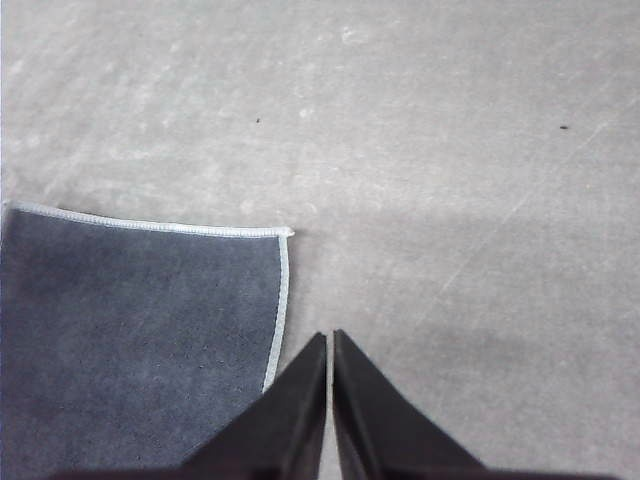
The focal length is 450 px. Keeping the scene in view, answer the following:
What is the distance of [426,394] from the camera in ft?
0.812

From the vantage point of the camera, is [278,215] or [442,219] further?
[278,215]

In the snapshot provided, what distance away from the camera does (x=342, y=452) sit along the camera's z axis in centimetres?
10.4

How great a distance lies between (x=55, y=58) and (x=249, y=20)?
0.212 metres

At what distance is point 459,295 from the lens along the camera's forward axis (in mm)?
269

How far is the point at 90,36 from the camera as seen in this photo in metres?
0.475

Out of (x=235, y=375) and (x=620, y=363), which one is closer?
(x=620, y=363)

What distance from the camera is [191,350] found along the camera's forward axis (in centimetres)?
28.7

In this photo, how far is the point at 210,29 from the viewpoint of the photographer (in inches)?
17.25

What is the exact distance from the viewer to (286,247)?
0.999 feet

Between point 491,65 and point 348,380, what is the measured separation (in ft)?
1.059

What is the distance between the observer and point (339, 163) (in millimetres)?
332

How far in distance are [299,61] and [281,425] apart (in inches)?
14.38

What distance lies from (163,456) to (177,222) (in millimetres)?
159

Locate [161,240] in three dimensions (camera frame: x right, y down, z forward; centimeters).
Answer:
(-12.2, 0.1, 33.1)

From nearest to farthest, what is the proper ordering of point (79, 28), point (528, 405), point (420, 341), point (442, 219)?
point (528, 405) → point (420, 341) → point (442, 219) → point (79, 28)

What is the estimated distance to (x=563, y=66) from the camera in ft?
1.091

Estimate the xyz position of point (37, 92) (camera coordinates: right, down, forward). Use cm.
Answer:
(-28.8, -14.5, 44.8)

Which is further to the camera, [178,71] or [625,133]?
[178,71]

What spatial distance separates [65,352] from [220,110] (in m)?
0.218

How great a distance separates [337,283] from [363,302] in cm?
2.1

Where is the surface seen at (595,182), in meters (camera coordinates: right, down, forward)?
(0.167, -0.035, 0.285)

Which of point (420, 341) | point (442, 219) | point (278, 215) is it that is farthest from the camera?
point (278, 215)
